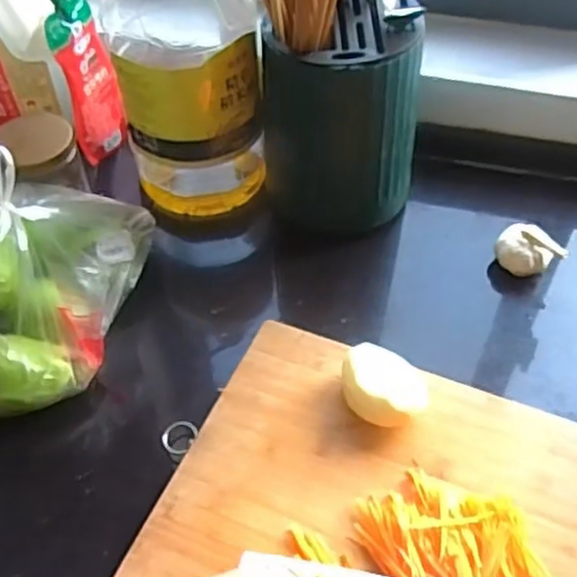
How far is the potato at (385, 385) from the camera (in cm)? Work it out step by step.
Opposite edges: (341, 387), (427, 387)
True size: about 7.1 cm
Size in pixels = 427 - 341 = 86 px
Focal length: about 710 px
Distance from the camera = focal length * true size / size in pixels = 710 * 7.1 / 86 = 58.6 cm
